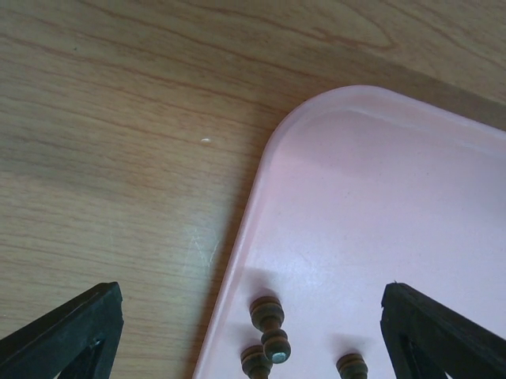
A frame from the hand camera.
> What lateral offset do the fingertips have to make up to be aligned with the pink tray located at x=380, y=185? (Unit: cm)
right 5.5 centimetres
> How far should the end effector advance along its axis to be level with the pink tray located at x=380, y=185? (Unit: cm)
4.9 centimetres
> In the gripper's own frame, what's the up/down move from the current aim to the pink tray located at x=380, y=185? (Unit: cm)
up 1.8 centimetres
